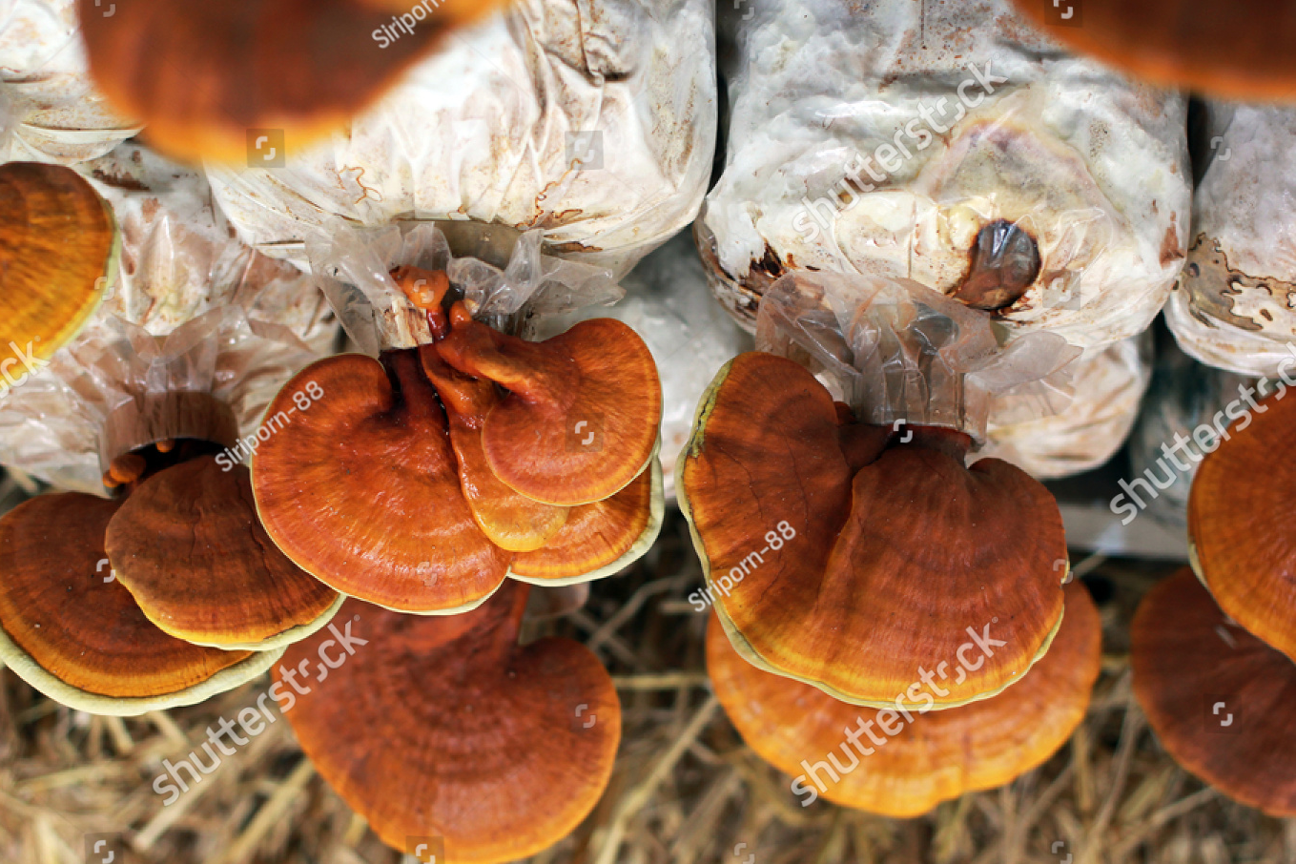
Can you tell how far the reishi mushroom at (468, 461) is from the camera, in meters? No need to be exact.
0.30

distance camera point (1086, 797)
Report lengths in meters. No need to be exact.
0.56

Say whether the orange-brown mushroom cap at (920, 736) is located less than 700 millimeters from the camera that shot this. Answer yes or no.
Yes.

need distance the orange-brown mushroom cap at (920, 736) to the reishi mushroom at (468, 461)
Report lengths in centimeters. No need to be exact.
22

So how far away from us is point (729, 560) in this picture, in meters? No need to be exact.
0.30

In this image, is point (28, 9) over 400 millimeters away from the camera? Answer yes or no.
No.

